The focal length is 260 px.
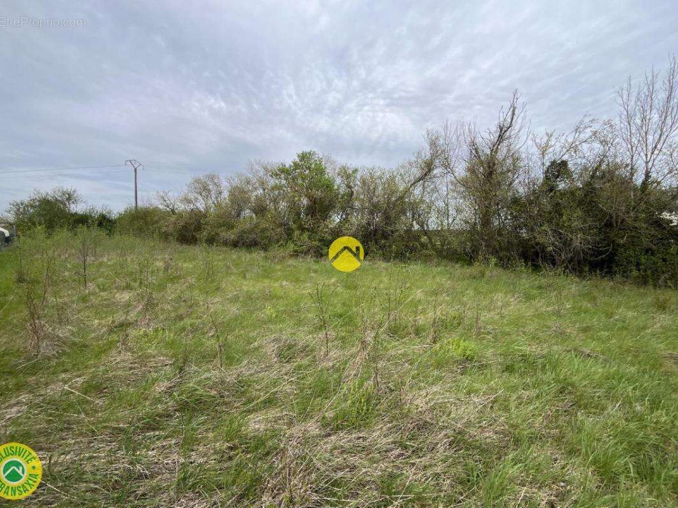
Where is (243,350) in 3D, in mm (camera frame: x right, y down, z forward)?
(-970, 991, 2705)

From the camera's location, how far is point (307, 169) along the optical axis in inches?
534

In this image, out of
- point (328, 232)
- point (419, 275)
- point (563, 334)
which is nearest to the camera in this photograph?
point (563, 334)

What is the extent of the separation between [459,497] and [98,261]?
9.82 metres

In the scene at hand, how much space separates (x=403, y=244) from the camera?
11418mm

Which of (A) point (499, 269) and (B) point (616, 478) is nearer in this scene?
(B) point (616, 478)

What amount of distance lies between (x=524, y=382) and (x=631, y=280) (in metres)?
8.56

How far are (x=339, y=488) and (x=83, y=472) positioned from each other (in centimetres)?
132

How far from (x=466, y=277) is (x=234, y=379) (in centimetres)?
639

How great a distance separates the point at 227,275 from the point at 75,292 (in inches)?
102

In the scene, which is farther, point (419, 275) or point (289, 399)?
point (419, 275)

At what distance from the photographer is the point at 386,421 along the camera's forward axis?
173 cm

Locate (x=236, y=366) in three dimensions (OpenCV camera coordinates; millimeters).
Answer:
(-917, 1016, 2383)

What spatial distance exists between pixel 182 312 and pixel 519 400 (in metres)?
4.09

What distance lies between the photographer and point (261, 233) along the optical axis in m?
12.8

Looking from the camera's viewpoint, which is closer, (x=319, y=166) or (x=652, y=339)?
(x=652, y=339)

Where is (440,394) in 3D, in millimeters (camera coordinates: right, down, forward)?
(783, 1077, 1978)

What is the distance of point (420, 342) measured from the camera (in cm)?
296

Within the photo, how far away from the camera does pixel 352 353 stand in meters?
2.59

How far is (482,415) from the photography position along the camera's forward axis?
5.81 feet

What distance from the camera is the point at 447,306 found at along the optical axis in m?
4.24

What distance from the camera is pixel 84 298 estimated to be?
4454 millimetres

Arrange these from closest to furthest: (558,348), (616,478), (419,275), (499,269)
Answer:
(616,478)
(558,348)
(419,275)
(499,269)
